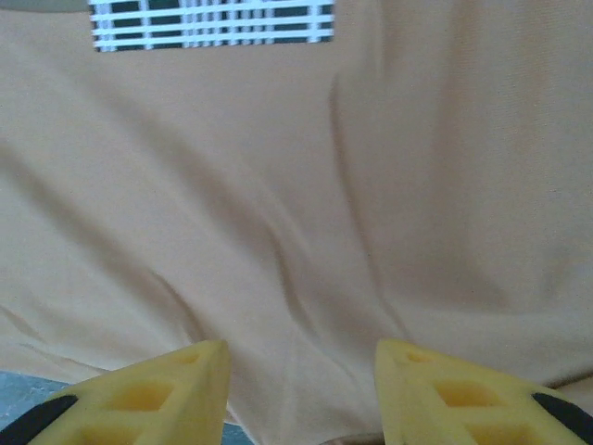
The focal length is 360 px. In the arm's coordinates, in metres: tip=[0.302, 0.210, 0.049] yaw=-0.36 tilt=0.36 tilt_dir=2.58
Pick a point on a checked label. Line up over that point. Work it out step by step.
Checked label: at (210, 24)
Where the gripper would land: (333, 293)
Error right in the picture ~ -0.037 m
Error up in the picture ~ 0.081 m
Picture right, in the arm's axes = (cos(yaw), sin(yaw)) = (cos(-0.36), sin(-0.36)) = (0.936, -0.352)
Picture up, in the arm's axes = (-sin(yaw), cos(yaw)) = (0.352, 0.936)
Move = error right * picture right + error up * picture up = -0.037 * (0.936, -0.352) + 0.081 * (0.352, 0.936) = (-0.006, 0.089) m
New position = tip + move = (0.302, 0.210) + (-0.006, 0.089) = (0.296, 0.299) m
Distance to move = sqrt((-0.006)**2 + 0.089**2) = 0.089 m
Lined up before moving (within 0.02 m)? 0.089 >= 0.02, so no
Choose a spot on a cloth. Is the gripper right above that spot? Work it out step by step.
Cloth: at (296, 186)
Where the gripper would land: (333, 293)
Error right in the picture ~ -0.012 m
Error up in the picture ~ 0.036 m
Picture right, in the arm's axes = (cos(yaw), sin(yaw)) = (cos(-0.36), sin(-0.36)) = (0.936, -0.352)
Picture up, in the arm's axes = (-sin(yaw), cos(yaw)) = (0.352, 0.936)
Move = error right * picture right + error up * picture up = -0.012 * (0.936, -0.352) + 0.036 * (0.352, 0.936) = (0.001, 0.038) m
New position = tip + move = (0.302, 0.210) + (0.001, 0.038) = (0.303, 0.248) m
Distance to move = sqrt(0.001**2 + 0.038**2) = 0.038 m
Lined up (within 0.02 m)? 0.038 >= 0.02, so no
